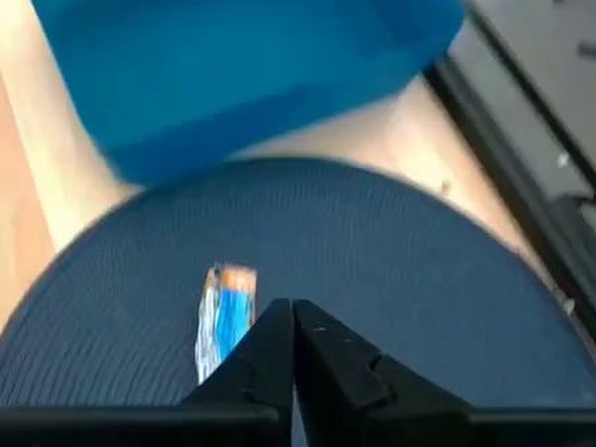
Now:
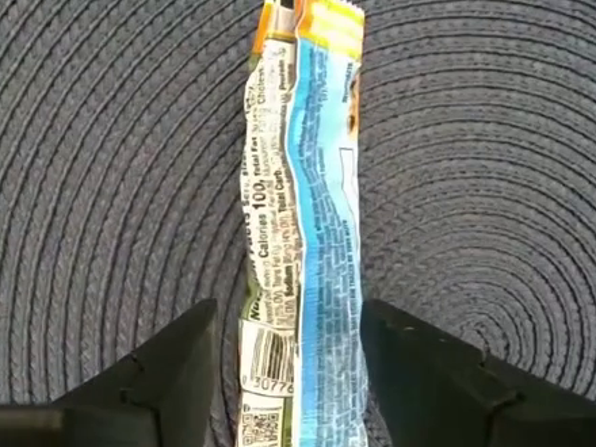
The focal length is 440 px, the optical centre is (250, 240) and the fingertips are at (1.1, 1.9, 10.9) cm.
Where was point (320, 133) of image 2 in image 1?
[235, 324]
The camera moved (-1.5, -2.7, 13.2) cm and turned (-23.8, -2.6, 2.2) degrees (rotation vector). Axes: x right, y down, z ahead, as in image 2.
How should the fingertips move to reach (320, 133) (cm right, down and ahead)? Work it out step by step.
In image 1: (235, 324)
Lens distortion: small
Corrected for the turn = (235, 324) rotated by (23.8, 2.6, -2.2) degrees = (255, 139)
Shift in x = 255 - 320 = -65 px
Pixels from centre = 255 - 250 = 5 px
Depth = (focal length · move right - pixels from centre · move ahead) / shift = (440 · (-1.5) - 5 · 13.2) / (-65) = (-660 - 66) / (-65) = -726 / (-65) = 11.2 cm
Right of the camera = (x - centre x) · depth / focal length = (320 - 250) · 11.2 / 440 = 1.8 cm
Down from the camera = (y - centre y) · depth / focal length = (133 - 240) · 11.2 / 440 = -2.7 cm
Offset = (right, down, depth) - fingertips = (1.8, -2.7, 11.2) - (1.1, 1.9, 10.9) = (0.7, -4.6, 0.3) cm
Between the fingers? no
